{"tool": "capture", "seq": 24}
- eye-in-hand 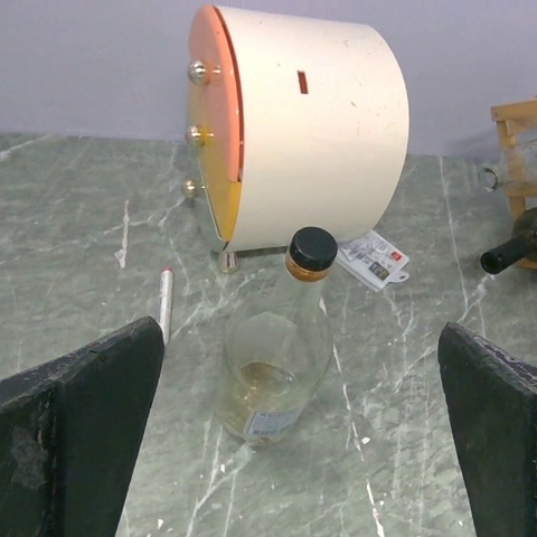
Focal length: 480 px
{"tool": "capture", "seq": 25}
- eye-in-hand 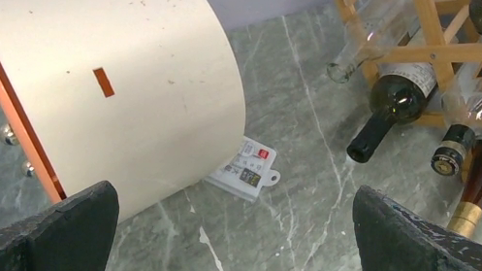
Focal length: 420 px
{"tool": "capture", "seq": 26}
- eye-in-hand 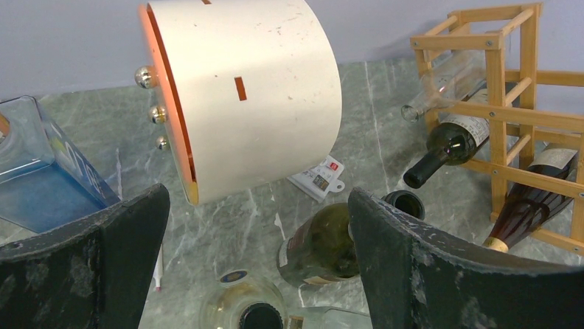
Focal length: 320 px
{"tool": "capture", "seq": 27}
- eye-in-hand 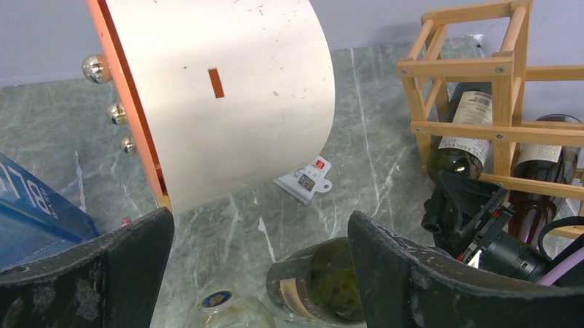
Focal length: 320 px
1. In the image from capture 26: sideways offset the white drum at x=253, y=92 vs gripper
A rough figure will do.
0.01 meters left
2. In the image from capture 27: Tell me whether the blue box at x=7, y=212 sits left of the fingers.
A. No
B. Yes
B
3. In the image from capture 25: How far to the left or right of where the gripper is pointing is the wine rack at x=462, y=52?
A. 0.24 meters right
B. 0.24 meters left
A
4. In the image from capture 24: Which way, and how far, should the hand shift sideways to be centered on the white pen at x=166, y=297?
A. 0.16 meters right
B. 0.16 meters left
B
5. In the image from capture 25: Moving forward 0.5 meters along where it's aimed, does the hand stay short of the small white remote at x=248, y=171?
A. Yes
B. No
B
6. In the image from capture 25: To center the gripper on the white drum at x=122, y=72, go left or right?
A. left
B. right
A
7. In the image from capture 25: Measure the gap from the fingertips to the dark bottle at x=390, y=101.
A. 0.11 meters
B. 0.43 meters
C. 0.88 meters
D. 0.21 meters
B
